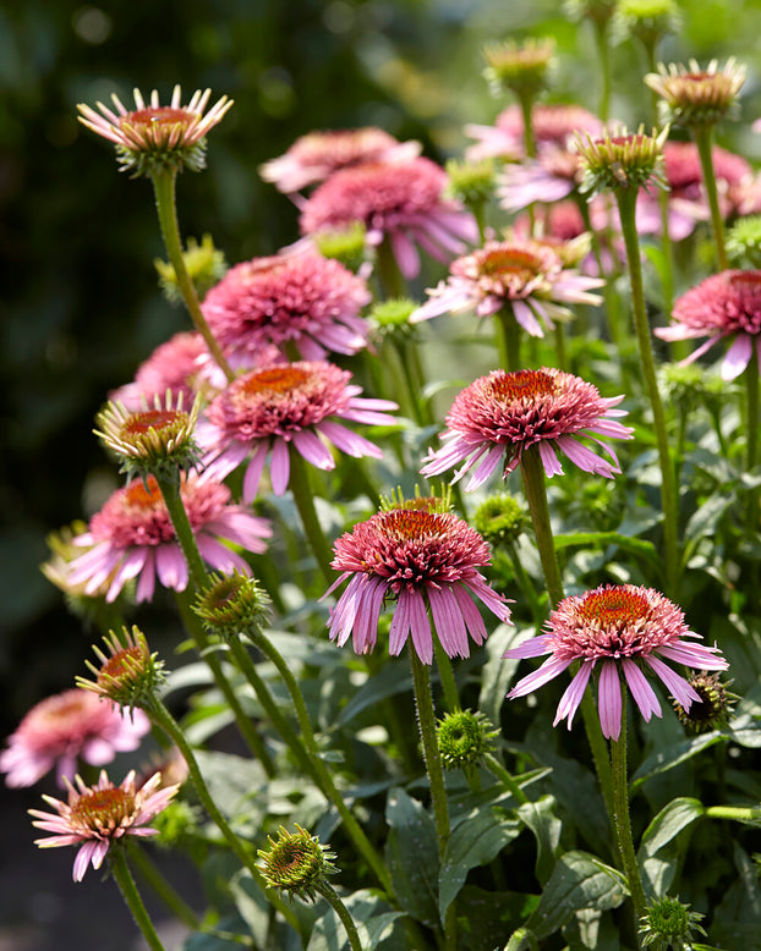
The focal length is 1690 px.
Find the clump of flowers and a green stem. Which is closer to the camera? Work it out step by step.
Clump of flowers: pixel (617, 650), depth ≈ 62.5 cm
Green stem: pixel (652, 390), depth ≈ 74.4 cm
Comparison: 62.5 < 74.4
Closer to the camera: clump of flowers
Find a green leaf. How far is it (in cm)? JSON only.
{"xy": [412, 856], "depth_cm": 73.4}
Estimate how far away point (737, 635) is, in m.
0.775
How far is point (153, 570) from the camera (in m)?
0.805
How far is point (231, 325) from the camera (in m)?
0.816
